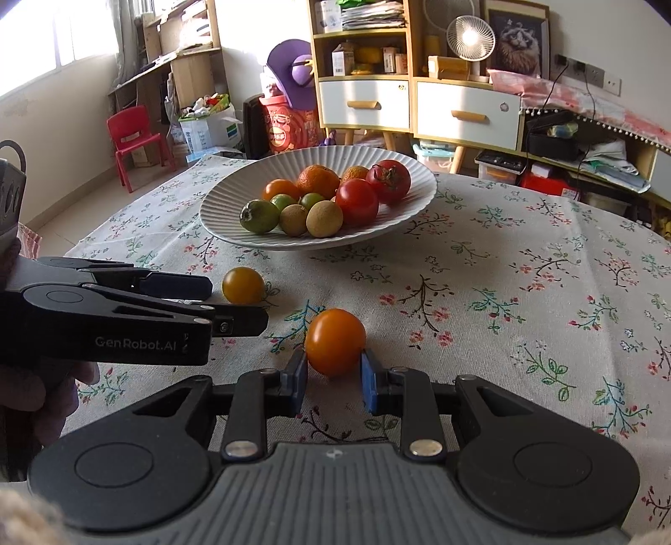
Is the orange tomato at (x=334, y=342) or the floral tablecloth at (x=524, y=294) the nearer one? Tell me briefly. That's the orange tomato.
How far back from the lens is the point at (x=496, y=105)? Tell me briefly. I'd say 78.4 cm.
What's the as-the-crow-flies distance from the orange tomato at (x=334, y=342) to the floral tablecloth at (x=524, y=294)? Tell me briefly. roughly 14.8 cm
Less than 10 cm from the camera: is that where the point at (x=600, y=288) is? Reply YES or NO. NO.
